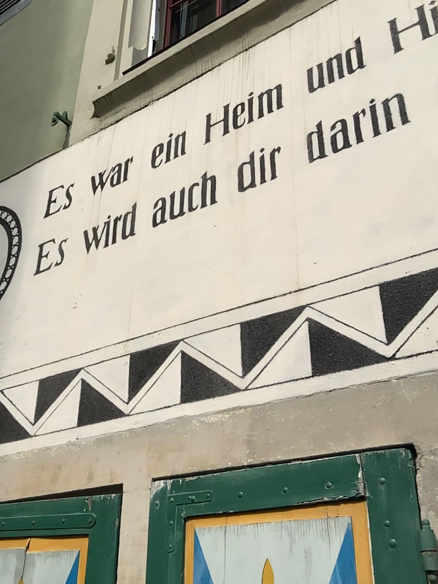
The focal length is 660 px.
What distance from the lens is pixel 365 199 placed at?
5.79ft

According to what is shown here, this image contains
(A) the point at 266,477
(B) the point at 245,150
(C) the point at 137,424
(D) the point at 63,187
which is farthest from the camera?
(D) the point at 63,187

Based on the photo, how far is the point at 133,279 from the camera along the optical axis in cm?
216

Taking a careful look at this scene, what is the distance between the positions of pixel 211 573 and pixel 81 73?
2.21m

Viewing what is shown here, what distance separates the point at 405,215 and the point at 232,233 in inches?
20.9

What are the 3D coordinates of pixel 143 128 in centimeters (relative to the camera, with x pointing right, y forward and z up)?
(-29, 251, 62)

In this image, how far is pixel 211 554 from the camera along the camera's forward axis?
1599 mm

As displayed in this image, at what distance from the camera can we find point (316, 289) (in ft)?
5.72

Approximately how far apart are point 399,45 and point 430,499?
4.13ft

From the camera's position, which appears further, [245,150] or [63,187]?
[63,187]

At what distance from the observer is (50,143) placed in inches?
113

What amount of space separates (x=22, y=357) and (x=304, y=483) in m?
1.19

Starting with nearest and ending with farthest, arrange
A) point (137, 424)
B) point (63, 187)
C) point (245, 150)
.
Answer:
1. point (137, 424)
2. point (245, 150)
3. point (63, 187)

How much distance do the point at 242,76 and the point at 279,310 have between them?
0.95 metres

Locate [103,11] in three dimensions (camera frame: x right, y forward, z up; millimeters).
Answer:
(-537, 3039, 1304)

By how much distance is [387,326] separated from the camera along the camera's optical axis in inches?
62.6

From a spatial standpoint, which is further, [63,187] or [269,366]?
[63,187]

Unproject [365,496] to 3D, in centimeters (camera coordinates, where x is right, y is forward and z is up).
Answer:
(32, 145, -45)

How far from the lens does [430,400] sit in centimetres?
146

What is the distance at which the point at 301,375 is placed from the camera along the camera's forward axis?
167 centimetres

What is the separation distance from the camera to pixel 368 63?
1.96 metres

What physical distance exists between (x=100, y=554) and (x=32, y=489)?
0.38 metres

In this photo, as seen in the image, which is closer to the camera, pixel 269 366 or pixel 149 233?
pixel 269 366
